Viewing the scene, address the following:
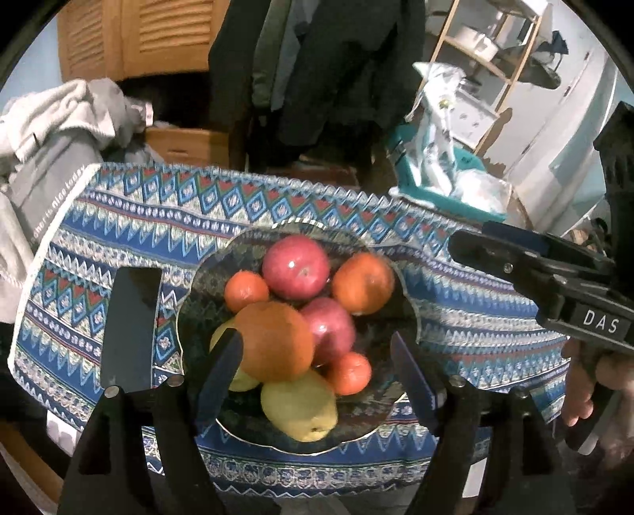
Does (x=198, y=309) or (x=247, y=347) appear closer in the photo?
(x=247, y=347)

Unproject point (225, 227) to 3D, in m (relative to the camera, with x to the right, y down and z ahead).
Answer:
(-0.121, -0.053, 0.309)

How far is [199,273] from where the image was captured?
9.17 inches

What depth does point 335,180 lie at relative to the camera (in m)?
0.723

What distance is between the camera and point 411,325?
0.784ft

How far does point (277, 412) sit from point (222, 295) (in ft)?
0.457

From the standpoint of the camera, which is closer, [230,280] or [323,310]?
[323,310]

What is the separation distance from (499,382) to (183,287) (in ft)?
1.619

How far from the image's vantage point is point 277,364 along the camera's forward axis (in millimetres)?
155

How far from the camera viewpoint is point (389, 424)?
22.1 centimetres

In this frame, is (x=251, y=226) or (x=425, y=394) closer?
(x=425, y=394)

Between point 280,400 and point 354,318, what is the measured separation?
0.412 ft

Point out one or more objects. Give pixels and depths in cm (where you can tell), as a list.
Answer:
- yellow pear (299, 407): 16.5 cm
- patterned tablecloth (119, 245): 25.4 cm
- big orange (274, 341): 15.5 cm
- glass bowl (408, 313)

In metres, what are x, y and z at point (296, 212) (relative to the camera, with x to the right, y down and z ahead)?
(-0.027, -0.077, 0.335)

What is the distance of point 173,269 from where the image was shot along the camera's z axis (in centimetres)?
27.1

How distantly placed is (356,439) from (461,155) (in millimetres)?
827

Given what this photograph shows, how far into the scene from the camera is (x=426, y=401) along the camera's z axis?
68 mm

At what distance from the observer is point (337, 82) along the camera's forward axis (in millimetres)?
388
